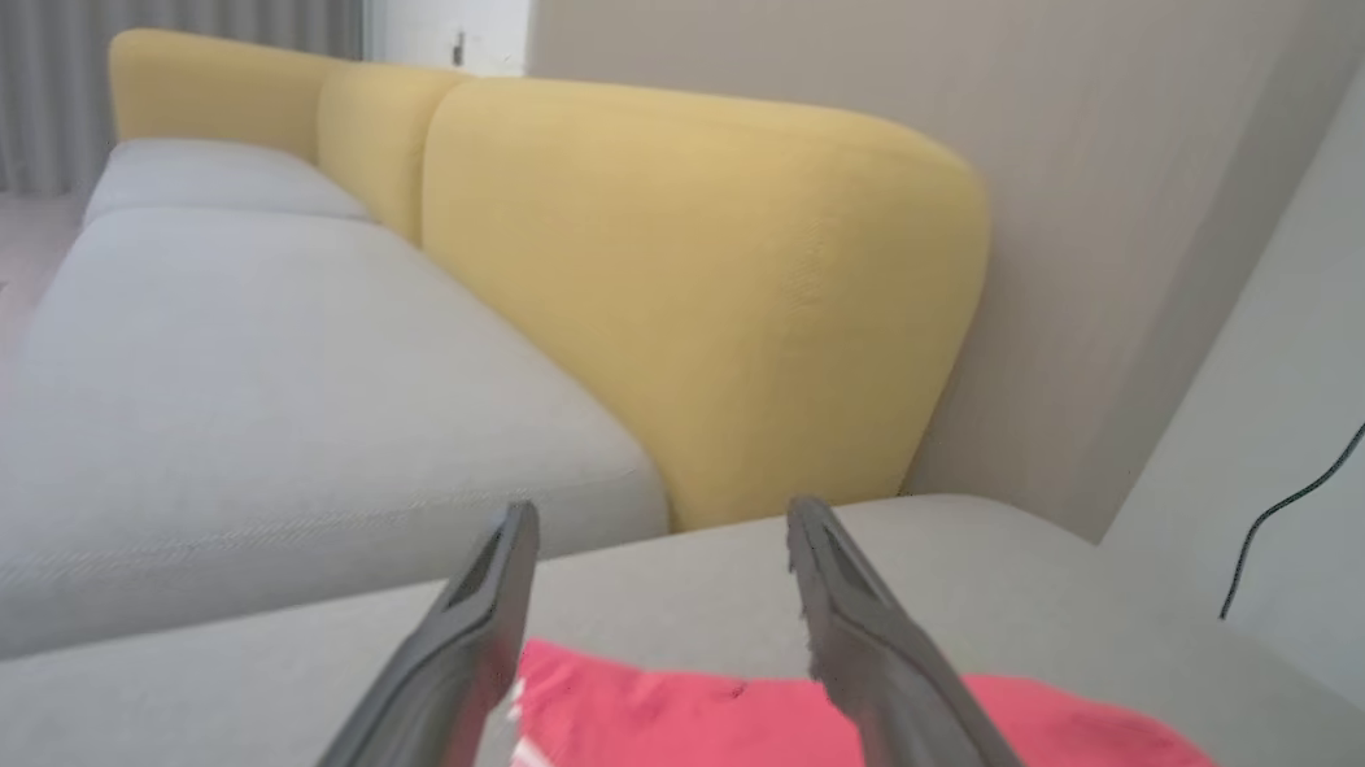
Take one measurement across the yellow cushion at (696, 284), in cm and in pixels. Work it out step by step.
Physical span ~ 45.0 cm
Endpoints: (672, 516), (717, 98)
Span in pixels = sqrt((717 - 672)**2 + (516 - 98)**2) = 420 px
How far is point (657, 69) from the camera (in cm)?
114.6
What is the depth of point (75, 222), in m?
2.195
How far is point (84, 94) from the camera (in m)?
2.454
